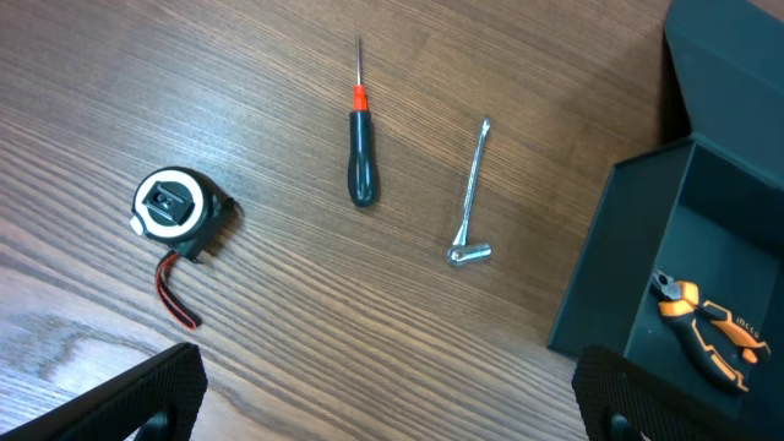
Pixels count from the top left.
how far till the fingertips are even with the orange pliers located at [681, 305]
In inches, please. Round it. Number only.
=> 8
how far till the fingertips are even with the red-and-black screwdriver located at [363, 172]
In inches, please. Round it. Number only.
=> 9
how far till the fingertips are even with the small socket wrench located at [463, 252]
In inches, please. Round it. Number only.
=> 8
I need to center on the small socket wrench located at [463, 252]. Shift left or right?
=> right
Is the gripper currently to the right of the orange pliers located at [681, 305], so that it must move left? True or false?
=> False.
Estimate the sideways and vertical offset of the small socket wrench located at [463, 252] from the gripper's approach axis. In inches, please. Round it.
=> right by 2 and down by 4
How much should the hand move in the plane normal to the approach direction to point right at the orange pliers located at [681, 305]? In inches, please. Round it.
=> right by 10 and down by 6
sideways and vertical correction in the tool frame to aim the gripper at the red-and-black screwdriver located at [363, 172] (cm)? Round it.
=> left by 2 and down by 3
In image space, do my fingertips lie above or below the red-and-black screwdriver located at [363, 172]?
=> Below.
